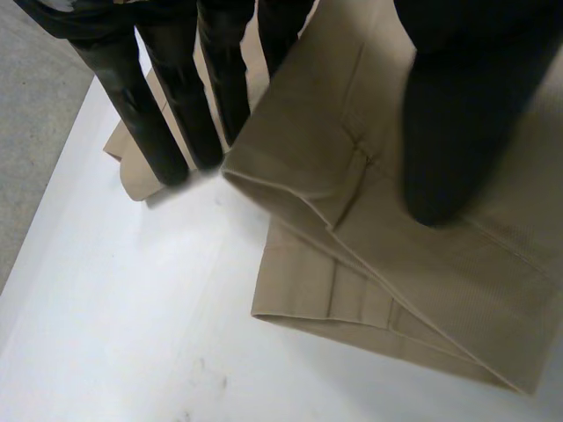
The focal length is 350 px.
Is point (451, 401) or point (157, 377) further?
point (157, 377)

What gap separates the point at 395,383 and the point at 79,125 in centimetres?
64.5

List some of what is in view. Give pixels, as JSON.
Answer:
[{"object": "leg hem", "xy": [290, 188]}]

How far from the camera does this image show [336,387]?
166mm

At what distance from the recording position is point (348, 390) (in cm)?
16.2

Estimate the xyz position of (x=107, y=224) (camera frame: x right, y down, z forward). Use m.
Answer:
(-0.197, 0.012, 0.387)

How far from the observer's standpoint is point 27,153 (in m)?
0.59

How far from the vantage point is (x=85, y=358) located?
12.86 inches

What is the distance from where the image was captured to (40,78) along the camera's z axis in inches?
22.81

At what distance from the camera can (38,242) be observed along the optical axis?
21.71 inches

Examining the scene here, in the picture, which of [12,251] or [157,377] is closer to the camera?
[157,377]

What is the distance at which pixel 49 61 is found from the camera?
582 mm

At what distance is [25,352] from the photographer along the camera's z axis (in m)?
0.44

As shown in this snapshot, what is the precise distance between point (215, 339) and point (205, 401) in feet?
0.12

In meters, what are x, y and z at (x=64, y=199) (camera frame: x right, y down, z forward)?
(-0.333, -0.023, 0.523)

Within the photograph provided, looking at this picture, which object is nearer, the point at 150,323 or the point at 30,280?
the point at 150,323

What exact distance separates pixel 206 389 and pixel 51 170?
1.906 ft

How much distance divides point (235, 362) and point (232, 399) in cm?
2.0
